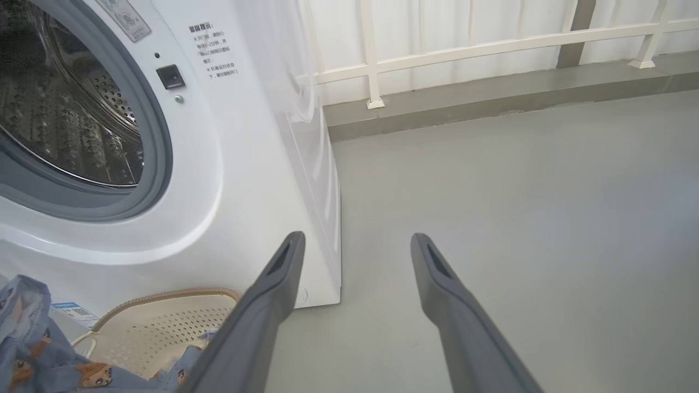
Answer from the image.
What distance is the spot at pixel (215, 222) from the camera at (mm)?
363 millimetres

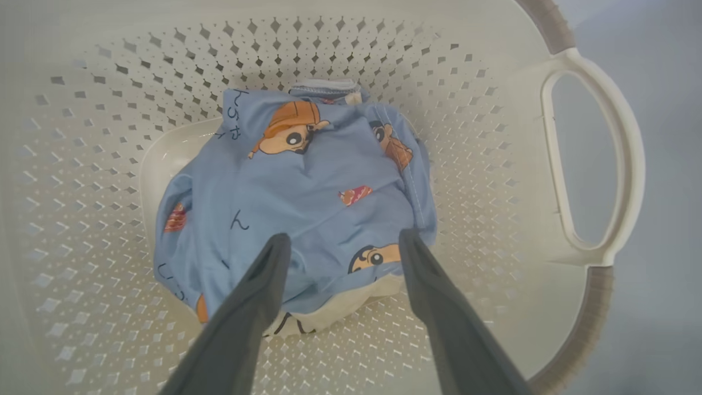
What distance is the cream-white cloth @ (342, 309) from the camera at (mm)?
196 millimetres

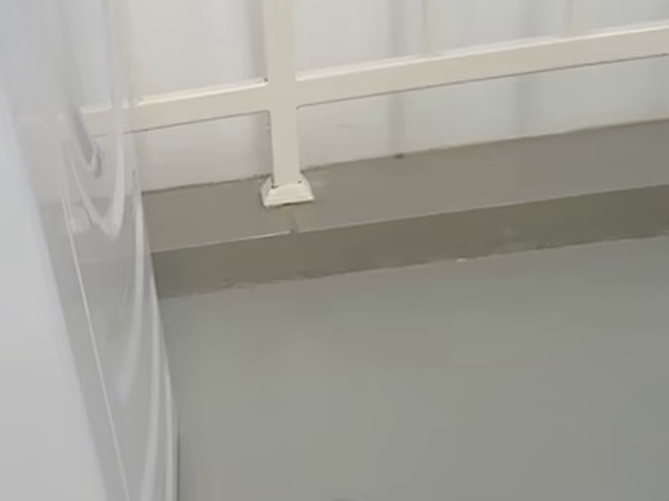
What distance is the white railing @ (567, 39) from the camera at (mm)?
1169 millimetres

